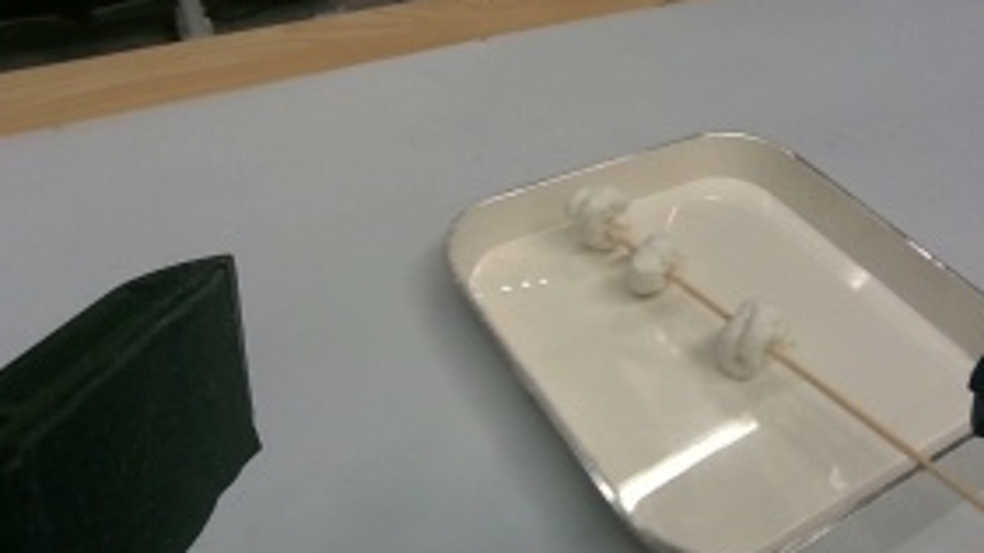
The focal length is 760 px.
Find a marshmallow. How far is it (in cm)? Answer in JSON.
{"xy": [747, 337], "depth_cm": 23.5}
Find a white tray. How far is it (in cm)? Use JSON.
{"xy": [726, 460], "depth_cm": 21.5}
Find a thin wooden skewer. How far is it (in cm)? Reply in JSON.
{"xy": [824, 390], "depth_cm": 22.6}
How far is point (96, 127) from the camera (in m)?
0.318
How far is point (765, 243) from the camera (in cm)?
28.6
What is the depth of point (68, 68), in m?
0.388
